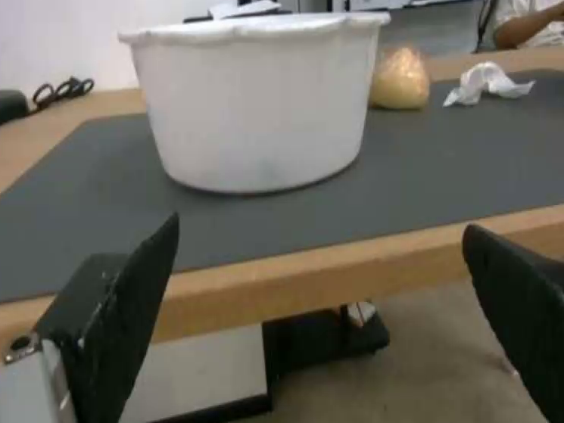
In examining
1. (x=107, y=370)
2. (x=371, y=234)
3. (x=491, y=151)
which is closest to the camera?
(x=107, y=370)

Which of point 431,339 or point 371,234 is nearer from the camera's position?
point 371,234

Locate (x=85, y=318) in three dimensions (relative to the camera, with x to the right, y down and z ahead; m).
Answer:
(-0.043, 0.018, 0.081)

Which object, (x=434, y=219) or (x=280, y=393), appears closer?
(x=434, y=219)

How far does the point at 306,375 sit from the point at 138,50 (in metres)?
1.051

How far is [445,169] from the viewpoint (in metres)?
0.314

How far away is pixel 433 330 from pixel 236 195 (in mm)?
1226

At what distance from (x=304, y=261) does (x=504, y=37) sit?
2.073 m

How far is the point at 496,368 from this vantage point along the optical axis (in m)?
1.157

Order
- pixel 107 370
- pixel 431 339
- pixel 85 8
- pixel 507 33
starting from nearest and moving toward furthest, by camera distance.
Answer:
1. pixel 107 370
2. pixel 85 8
3. pixel 431 339
4. pixel 507 33

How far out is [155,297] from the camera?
4.35 inches

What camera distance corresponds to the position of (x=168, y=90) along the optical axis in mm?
266

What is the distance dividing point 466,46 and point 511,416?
9.098ft

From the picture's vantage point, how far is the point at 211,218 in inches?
10.54

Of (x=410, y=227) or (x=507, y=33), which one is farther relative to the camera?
(x=507, y=33)

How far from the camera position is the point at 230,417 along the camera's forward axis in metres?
1.080

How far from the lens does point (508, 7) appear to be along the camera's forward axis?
186.6 centimetres

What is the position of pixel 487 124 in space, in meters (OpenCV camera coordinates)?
(0.229, -0.073, 0.406)

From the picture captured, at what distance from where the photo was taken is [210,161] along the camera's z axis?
27.9 centimetres

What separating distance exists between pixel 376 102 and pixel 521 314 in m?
0.416

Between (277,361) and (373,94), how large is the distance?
86.1 cm

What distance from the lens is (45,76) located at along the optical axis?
2.697 ft

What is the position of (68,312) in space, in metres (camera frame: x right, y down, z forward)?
(-0.048, 0.017, 0.083)
